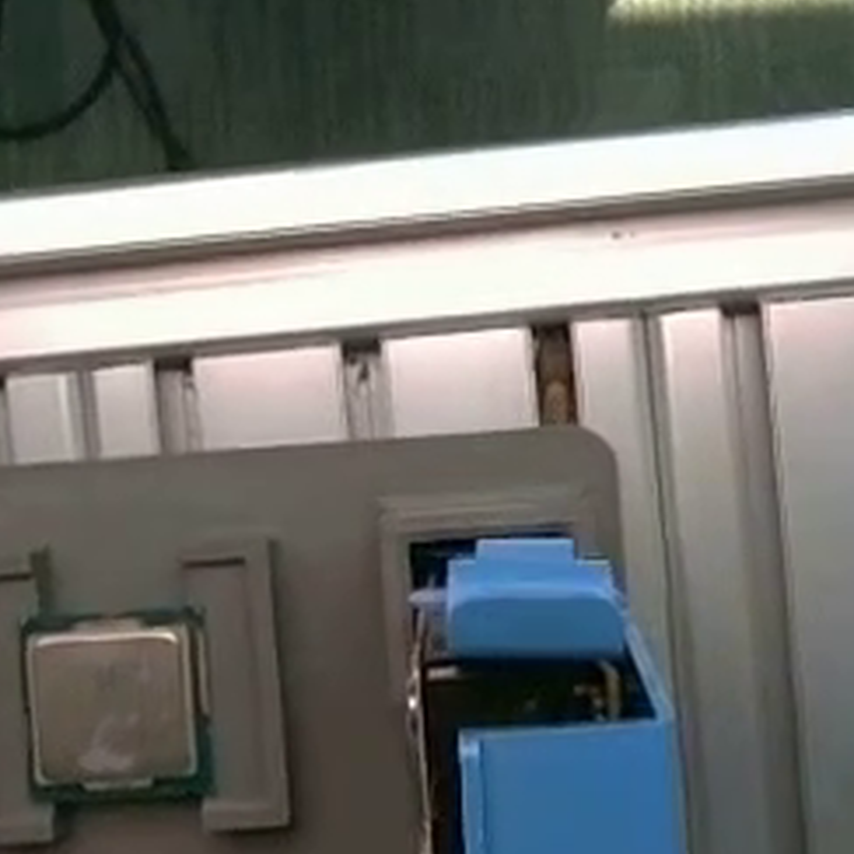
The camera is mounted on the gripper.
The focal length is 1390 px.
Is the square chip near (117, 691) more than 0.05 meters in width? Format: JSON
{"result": false}

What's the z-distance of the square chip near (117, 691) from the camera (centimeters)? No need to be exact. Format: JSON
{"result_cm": 27}

